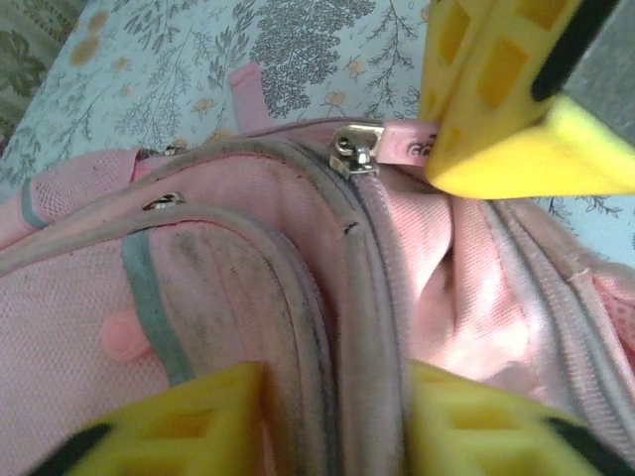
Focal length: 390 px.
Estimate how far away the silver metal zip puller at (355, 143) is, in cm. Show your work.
Physical span ≈ 1.0 cm
Endpoints: (353, 173), (358, 124)
Span in the image = √((358 − 353)² + (173 − 124)²) = 49 px
Distance = focal length × physical span ÷ span in the image = 390 × 1.0 ÷ 49 = 8.0 cm
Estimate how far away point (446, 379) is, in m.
0.078
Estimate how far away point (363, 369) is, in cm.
7.3
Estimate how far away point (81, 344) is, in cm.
11.5
